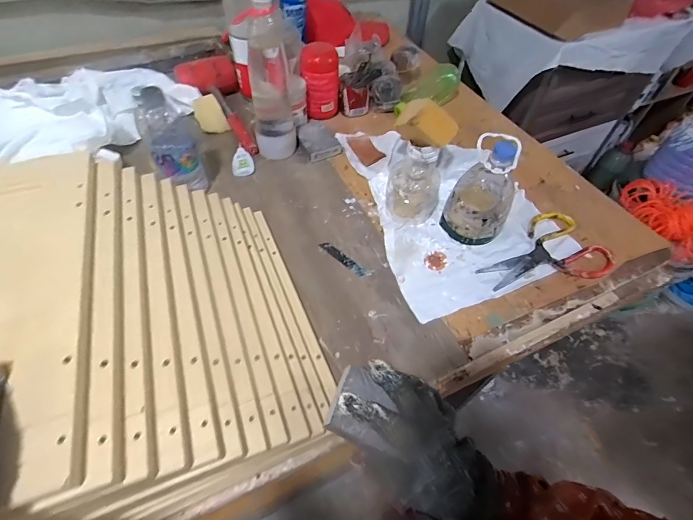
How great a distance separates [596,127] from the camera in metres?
1.504

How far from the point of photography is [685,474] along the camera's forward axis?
3.746ft

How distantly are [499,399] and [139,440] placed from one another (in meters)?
1.269

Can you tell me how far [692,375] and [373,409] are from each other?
62.61 inches

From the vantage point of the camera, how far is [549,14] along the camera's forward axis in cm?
114.6

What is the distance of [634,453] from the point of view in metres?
1.185

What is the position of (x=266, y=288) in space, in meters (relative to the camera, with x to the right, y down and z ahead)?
(-0.112, 0.039, 0.509)

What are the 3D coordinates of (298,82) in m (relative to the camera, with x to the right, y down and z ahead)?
(-0.099, -0.364, 0.749)

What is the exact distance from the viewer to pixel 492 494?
13.24 inches

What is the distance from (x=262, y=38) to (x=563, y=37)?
39.94 inches

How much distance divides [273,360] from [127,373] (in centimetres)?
15.2

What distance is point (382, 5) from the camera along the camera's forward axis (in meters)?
1.254

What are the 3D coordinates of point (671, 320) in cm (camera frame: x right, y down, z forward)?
(115.6, 21.4, 129.7)

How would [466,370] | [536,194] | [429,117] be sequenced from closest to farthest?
1. [466,370]
2. [429,117]
3. [536,194]

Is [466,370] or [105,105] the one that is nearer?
[466,370]

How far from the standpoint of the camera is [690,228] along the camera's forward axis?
3.828 feet

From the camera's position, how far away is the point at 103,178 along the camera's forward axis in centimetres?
44.8

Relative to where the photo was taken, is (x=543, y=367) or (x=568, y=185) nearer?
(x=568, y=185)

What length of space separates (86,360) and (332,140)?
0.605 metres

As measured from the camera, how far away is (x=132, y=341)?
341 mm

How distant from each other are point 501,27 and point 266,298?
4.297 feet

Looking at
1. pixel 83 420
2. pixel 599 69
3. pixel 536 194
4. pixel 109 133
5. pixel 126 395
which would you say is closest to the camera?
pixel 83 420
